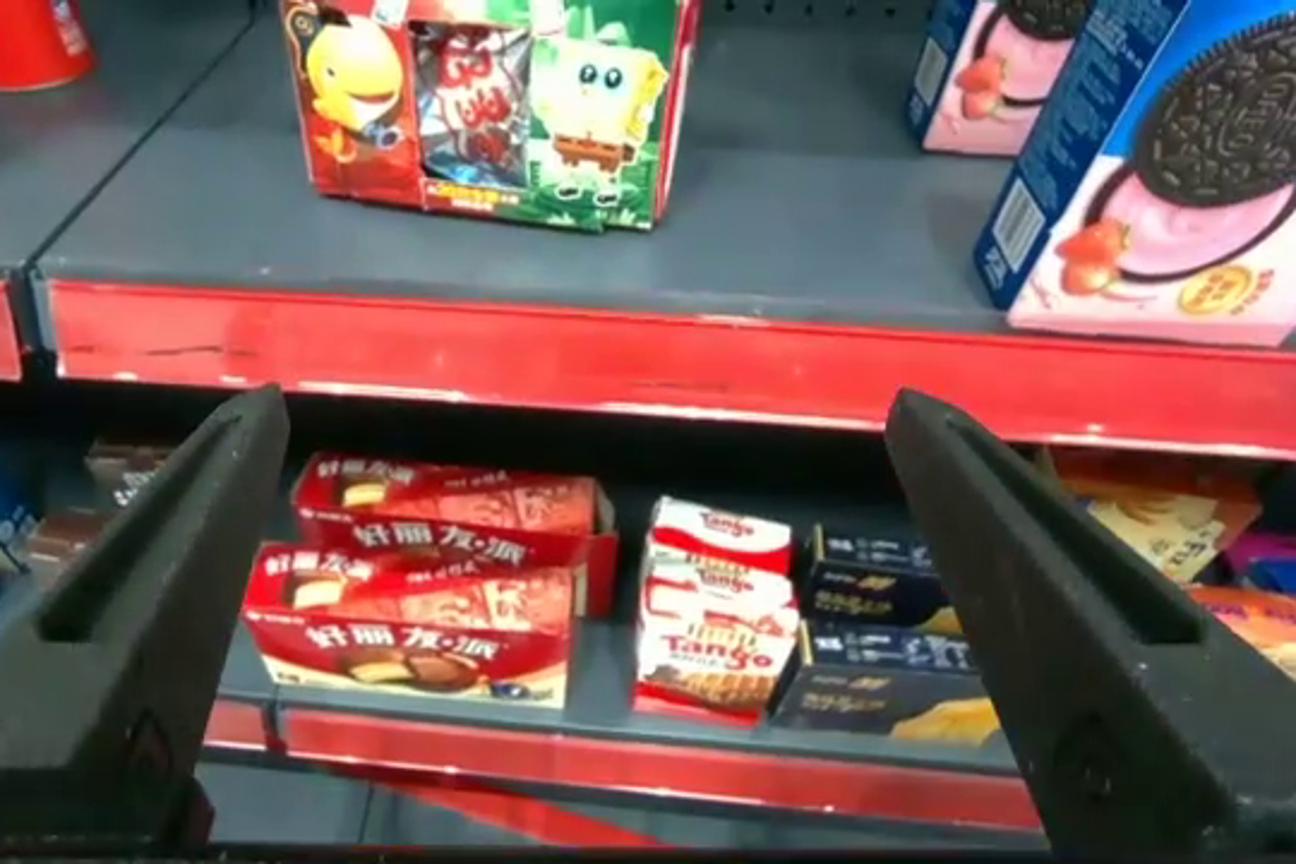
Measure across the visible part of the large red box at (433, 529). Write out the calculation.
Real span ≈ 25.7 cm
Edges: (298, 515), (615, 549)
Span in the image = √((615 − 298)² + (549 − 515)²) = 319 px
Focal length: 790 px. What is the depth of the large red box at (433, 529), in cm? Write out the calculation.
Distance = focal length × real span / span in the image = 790 × 25.7 / 319 = 63.6 cm
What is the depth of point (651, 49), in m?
0.312
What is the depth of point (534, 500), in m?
0.639
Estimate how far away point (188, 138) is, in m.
0.405
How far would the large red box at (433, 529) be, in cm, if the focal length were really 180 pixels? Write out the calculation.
Distance = focal length × real span / span in the image = 180 × 25.7 / 319 = 14.5 cm
